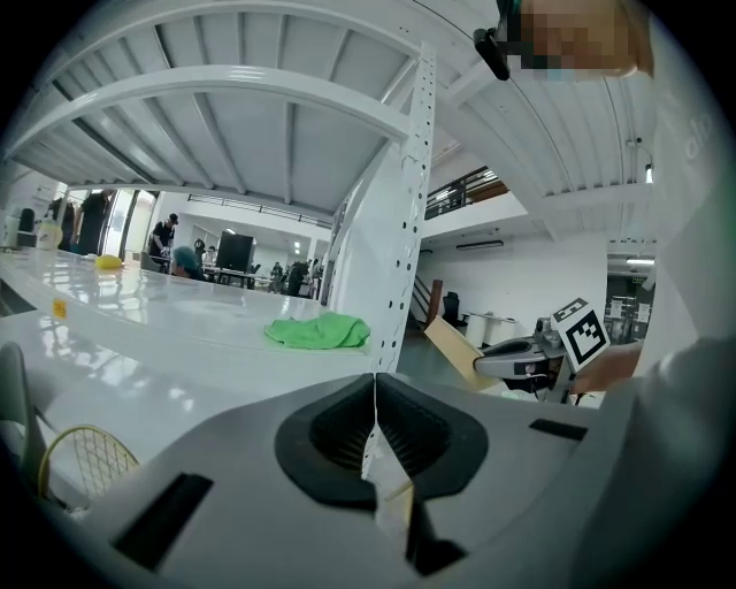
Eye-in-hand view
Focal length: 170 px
[request] Range to the spot at pixel column 307, row 360 in centimeters?
[reply] 21.4 centimetres.
[request] How far does the spot at pixel column 237, row 190 lie from the point of view of this shot in centimeters?
[reply] 56.9 centimetres.
[request] The spot at pixel column 516, row 344: how much farther than the spot at pixel column 329, row 390 in centimeters?
[reply] 13.0 centimetres.
[request] the depth at the spot at pixel column 497, row 152 in centimeters?
[reply] 127.9 centimetres.
[request] Can you tell how far the spot at pixel column 322, row 369 is from the camera in centimeters?
[reply] 22.3 centimetres.
